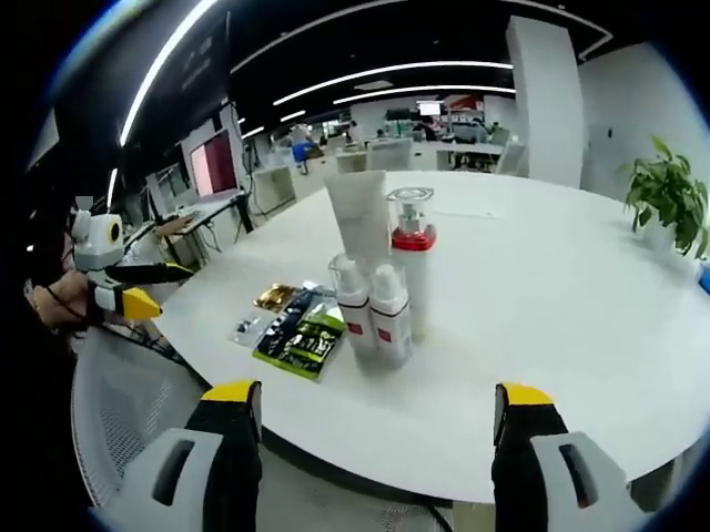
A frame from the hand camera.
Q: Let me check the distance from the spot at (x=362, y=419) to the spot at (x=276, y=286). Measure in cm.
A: 29.1
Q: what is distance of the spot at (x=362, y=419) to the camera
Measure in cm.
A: 19.5
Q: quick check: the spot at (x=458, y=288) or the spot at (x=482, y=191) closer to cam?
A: spot at (x=458, y=288)
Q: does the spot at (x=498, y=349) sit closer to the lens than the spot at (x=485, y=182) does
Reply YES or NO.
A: YES
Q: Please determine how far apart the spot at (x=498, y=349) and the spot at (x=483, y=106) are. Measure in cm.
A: 592.9
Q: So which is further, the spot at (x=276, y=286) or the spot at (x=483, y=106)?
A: spot at (x=483, y=106)
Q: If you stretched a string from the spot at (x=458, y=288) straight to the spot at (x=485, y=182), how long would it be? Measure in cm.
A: 72.2
